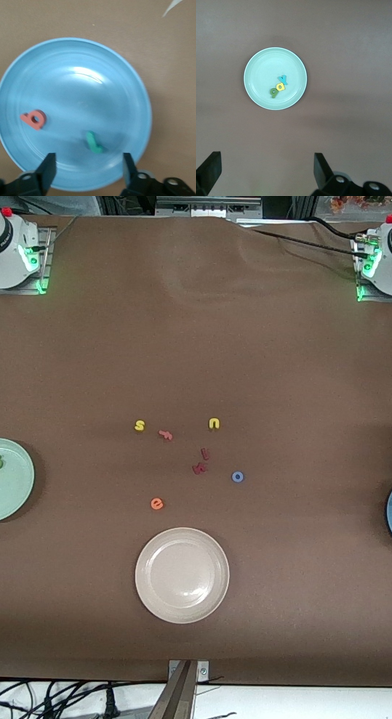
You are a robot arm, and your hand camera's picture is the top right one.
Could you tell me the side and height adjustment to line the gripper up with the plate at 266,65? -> Left: 3 centimetres, up: 13 centimetres.
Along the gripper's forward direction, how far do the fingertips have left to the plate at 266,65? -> 36 centimetres.
